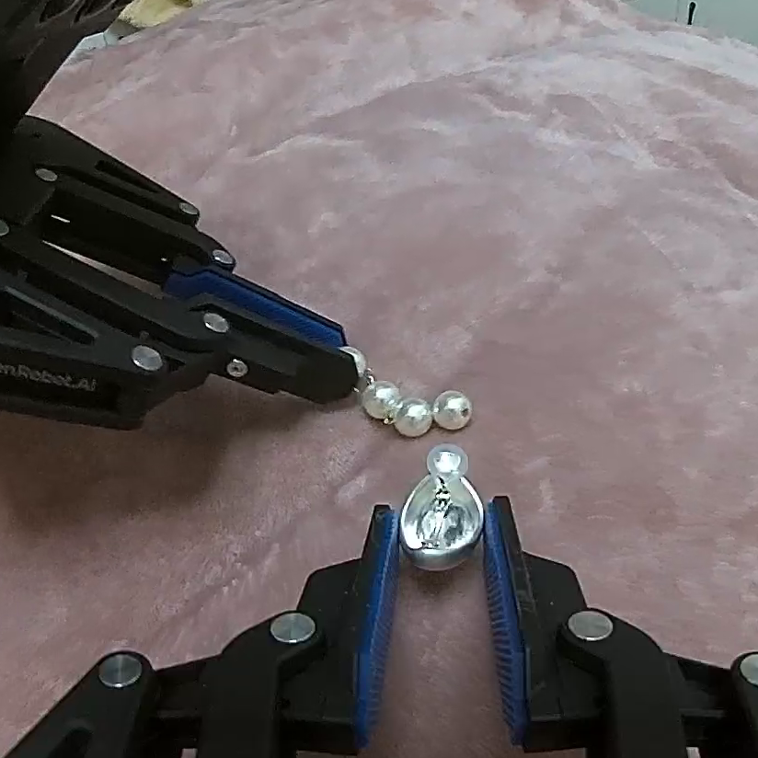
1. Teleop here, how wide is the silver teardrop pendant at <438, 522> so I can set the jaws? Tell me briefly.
My estimate is 1.7 cm.
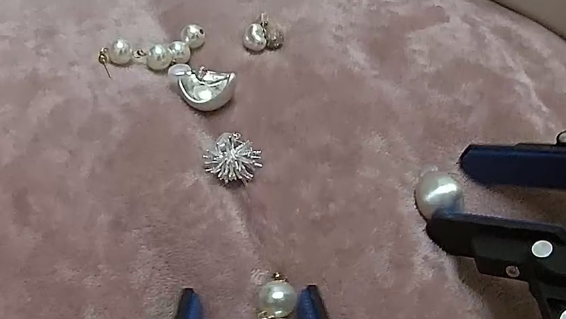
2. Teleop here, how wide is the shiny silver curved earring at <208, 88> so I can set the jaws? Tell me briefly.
My estimate is 2.4 cm.
